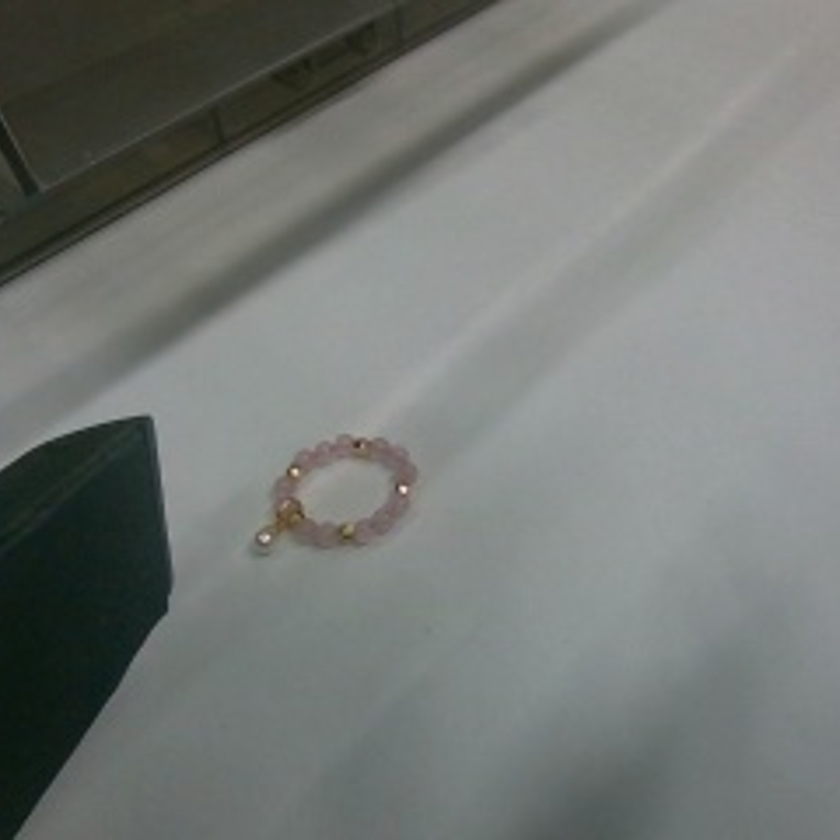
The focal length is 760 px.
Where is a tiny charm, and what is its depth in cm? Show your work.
Position in the image: (327, 533)
Edge pixels: (272, 495), (411, 487)
Apparent size = sqrt((411 - 272)^2 + (495 - 487)^2) = 139 px
Physical size: about 2.9 cm
Depth = focal length * physical size / apparent size = 760 * 2.9 / 139 = 15.9 cm
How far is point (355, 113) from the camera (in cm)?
23.2
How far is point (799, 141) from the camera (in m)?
0.231
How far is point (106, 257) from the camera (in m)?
0.195
